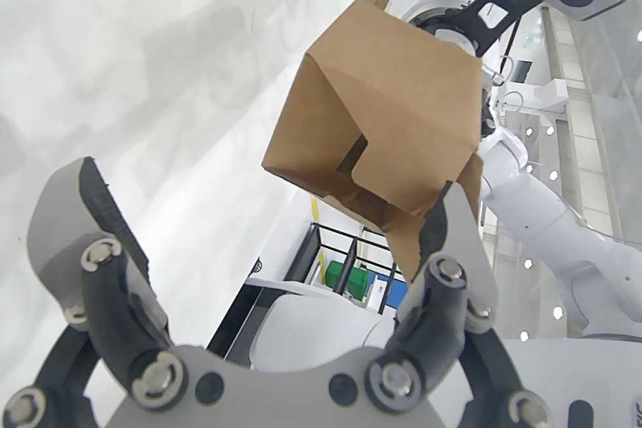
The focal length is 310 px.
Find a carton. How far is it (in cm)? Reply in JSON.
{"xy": [380, 117], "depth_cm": 12.9}
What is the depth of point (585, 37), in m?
4.830
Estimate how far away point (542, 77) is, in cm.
498.2
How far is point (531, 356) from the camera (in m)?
0.371
